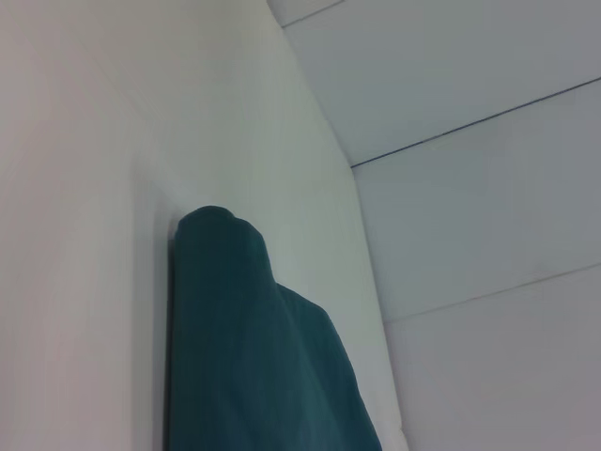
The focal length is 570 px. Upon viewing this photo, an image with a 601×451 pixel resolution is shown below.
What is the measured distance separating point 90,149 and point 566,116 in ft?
3.214

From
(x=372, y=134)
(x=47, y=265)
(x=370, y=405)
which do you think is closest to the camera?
(x=47, y=265)

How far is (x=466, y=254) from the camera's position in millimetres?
1006

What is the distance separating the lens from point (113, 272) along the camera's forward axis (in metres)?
0.291

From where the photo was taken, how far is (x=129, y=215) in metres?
0.322

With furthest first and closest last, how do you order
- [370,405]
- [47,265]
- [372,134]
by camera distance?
[372,134] → [370,405] → [47,265]

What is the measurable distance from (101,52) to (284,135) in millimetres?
390

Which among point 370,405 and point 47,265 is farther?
point 370,405

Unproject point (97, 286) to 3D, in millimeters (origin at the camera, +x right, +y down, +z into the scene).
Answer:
(-94, 28, 276)

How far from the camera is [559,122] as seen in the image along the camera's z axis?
105.9 centimetres

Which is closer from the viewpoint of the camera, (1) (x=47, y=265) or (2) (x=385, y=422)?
(1) (x=47, y=265)

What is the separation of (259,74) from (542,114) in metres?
0.629

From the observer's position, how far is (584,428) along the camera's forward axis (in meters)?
0.777

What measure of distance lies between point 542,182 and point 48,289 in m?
0.950

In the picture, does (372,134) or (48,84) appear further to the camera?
(372,134)

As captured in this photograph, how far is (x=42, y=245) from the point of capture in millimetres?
249

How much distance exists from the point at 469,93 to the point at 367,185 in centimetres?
25.9

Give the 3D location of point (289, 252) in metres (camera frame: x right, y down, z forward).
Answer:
(-0.005, 0.024, 0.591)

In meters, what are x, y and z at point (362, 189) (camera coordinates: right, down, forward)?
(0.139, -0.081, 1.171)

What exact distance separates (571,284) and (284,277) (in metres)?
0.575

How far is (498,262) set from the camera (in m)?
0.974

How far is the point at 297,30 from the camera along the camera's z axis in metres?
0.936

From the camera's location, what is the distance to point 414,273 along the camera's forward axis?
1026 millimetres
